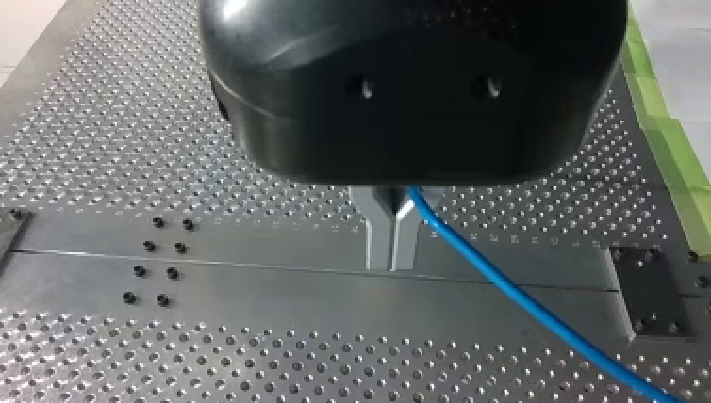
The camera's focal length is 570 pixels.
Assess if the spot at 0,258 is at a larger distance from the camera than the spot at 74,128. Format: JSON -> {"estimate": false}
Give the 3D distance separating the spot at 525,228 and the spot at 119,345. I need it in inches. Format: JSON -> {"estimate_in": 16}
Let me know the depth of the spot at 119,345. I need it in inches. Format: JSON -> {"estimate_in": 19}
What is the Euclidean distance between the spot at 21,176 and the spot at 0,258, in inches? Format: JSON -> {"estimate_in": 5}
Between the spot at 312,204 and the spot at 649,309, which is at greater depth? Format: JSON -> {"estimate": "spot at 312,204"}
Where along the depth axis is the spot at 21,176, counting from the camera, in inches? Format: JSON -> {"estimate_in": 24}
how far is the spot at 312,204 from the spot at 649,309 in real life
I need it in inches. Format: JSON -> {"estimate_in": 13}
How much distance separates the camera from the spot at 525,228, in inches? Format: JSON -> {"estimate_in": 23}
